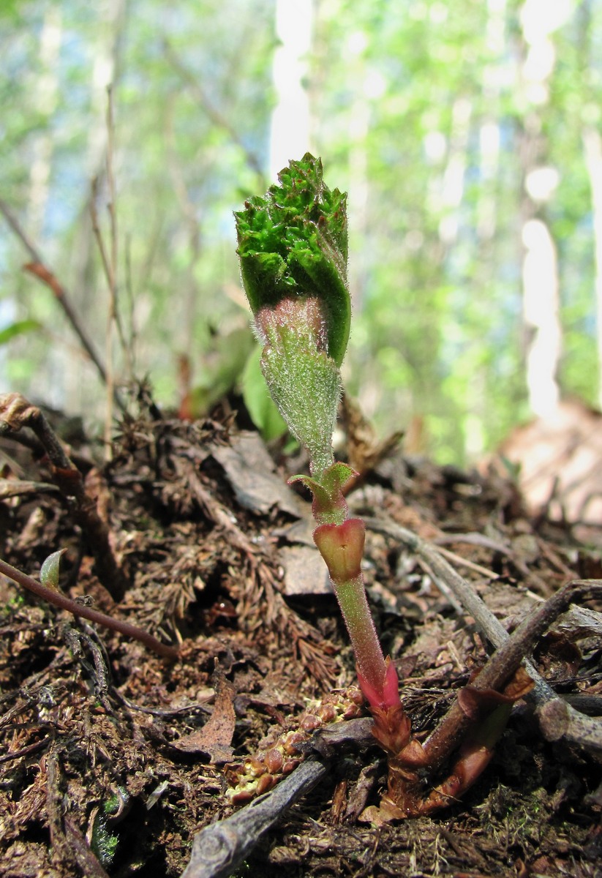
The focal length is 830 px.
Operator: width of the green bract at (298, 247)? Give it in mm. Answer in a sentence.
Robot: Side to side, the width of the green bract at (298, 247) is about 14 mm.
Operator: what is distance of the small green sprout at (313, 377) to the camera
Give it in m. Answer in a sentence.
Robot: The small green sprout at (313, 377) appears at a camera distance of 0.110 m.
